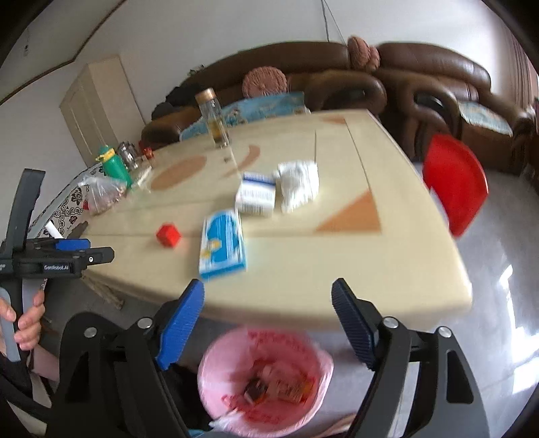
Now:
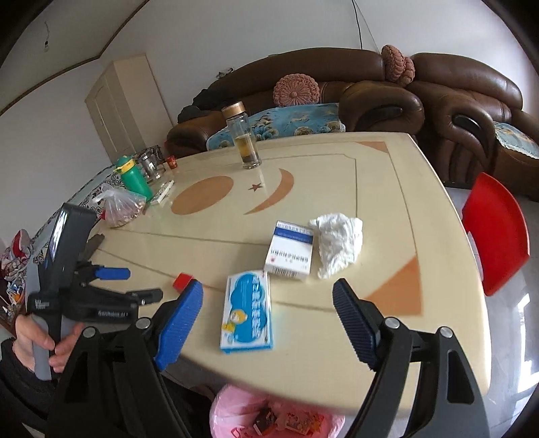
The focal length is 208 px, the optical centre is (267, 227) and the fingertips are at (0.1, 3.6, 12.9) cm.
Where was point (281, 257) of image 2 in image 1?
[248, 196]
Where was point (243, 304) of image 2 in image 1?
[218, 233]
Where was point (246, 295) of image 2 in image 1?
[220, 228]
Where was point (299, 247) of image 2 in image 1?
[263, 188]
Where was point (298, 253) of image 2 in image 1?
[263, 193]
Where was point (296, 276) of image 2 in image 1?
[263, 211]
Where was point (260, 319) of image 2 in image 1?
[233, 242]
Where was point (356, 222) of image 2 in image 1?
[311, 165]
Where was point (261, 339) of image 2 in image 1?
[234, 257]
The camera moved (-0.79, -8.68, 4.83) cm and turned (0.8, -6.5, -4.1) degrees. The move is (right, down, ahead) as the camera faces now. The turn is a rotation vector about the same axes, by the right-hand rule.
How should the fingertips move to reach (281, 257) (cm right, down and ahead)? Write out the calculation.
Match in image 1: (248, 196)
Lens distortion: small
Corrected for the turn = (248, 196) rotated by (-0.8, 6.5, 4.1) degrees = (274, 199)
Shift in y = 199 − 257 = -58 px
Pixels from centre = 199 − 227 = -28 px
Depth = (focal length × move down − pixels from centre × move ahead) / shift = (208 × (-8.68) − (-28) × 4.83) / (-58) = (-1805.44 − (-135.24)) / (-58) = -1670.2 / (-58) = 28.8 cm
Right of the camera = (x − centre x) × depth / focal length = (281 − 267) × 28.8 / 208 = 1.9 cm
Down from the camera = (y − centre y) × depth / focal length = (257 − 227) × 28.8 / 208 = 4.2 cm
From the fingertips = (right, down, depth) − fingertips = (1.9, 4.2, 28.8) − (0.1, 3.6, 12.9) = (1.8, 0.6, 15.9) cm
Is that point where the fingertips would close? no
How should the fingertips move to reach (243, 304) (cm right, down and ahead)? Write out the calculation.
Match in image 1: (218, 233)
Lens distortion: small
Corrected for the turn = (218, 233) rotated by (-0.8, 6.5, 4.1) degrees = (242, 233)
Shift in y = 233 − 304 = -71 px
Pixels from centre = 233 − 227 = 6 px
Depth = (focal length × move down − pixels from centre × move ahead) / shift = (208 × (-8.68) − 6 × 4.83) / (-71) = (-1805.44 − 28.98) / (-71) = -1834.42 / (-71) = 25.8 cm
Right of the camera ≈ -3.1 cm
Down from the camera ≈ 10.1 cm
From the fingertips = (right, down, depth) − fingertips = (-3.1, 10.1, 25.8) − (0.1, 3.6, 12.9) = (-3.2, 6.5, 12.9) cm
Is that point where the fingertips would close? no
